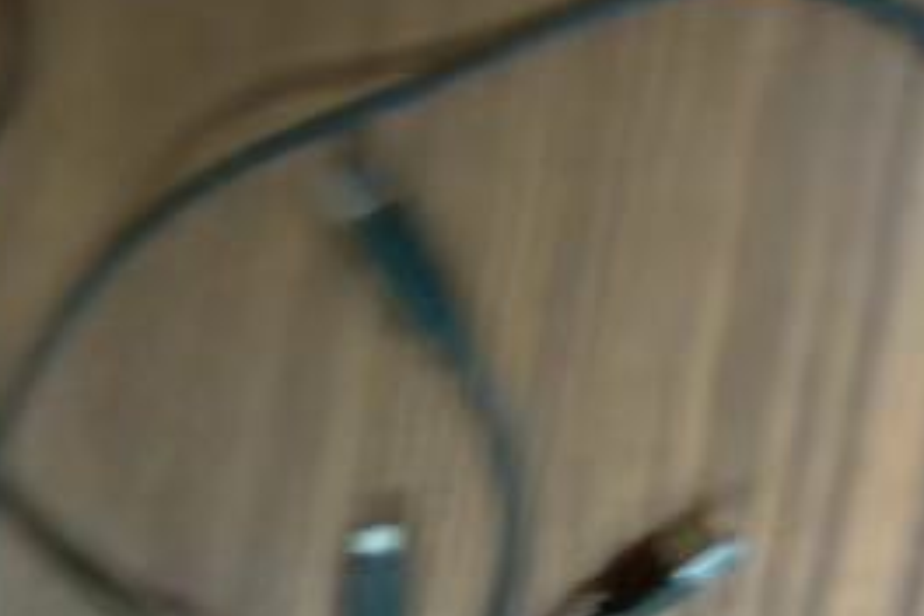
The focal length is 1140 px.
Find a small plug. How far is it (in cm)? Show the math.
Position in the image: (691, 554)
Endpoints: (596, 607), (727, 532)
Size in the image = sqrt((727 - 596)^2 + (607 - 532)^2) = 151 px
True size: about 3.1 cm
Distance from the camera = focal length * true size / size in the image = 1140 * 3.1 / 151 = 23.4 cm
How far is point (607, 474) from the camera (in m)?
0.235
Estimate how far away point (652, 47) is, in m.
0.222
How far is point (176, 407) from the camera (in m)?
0.246
